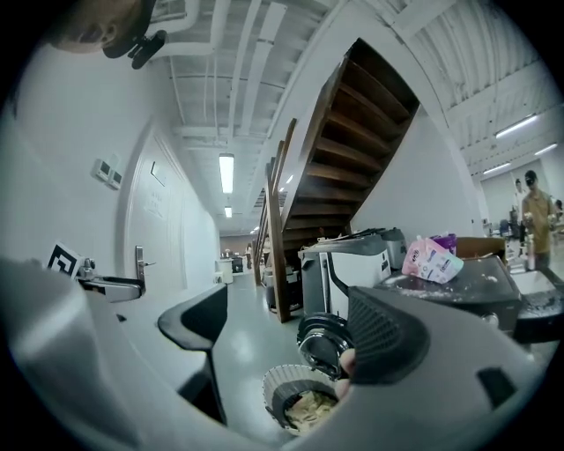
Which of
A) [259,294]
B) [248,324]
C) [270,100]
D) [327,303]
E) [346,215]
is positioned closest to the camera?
[327,303]

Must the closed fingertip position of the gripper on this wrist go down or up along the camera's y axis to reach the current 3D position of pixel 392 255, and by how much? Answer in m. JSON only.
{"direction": "down", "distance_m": 0.275}

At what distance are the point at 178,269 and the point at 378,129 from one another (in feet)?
9.249

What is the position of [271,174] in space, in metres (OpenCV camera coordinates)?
(-0.230, -0.719, 1.904)

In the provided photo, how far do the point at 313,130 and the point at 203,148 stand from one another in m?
1.312

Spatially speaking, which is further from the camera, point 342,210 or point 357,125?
point 342,210

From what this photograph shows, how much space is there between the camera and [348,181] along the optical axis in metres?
1.526

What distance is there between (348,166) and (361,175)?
1.094 ft

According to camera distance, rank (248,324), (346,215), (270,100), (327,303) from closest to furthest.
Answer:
1. (327,303)
2. (270,100)
3. (248,324)
4. (346,215)

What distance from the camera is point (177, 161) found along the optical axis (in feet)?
4.007

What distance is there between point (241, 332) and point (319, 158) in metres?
2.256

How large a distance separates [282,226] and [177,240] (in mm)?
1344

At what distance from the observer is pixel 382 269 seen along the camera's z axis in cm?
76.2

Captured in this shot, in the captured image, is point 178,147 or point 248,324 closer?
point 178,147

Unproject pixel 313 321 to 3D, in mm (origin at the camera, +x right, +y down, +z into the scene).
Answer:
(142, 540, 628)

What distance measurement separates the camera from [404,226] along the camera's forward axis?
1362mm

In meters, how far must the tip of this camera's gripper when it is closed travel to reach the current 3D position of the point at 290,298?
2.125

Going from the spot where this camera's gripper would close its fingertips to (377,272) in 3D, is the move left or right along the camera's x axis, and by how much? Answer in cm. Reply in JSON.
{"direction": "right", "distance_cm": 58.5}

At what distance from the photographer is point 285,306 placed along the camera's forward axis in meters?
1.639

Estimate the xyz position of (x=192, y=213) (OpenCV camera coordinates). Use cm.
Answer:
(-156.2, -15.6, 191.7)

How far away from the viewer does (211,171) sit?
2.252 metres

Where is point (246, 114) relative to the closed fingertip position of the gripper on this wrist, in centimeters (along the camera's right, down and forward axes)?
(-38.4, -109.4, 92.1)

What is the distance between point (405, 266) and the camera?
1.690 feet

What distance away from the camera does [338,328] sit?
1.698 feet

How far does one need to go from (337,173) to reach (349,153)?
25.8cm

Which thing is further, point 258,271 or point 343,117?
point 258,271

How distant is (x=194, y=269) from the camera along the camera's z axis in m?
1.786
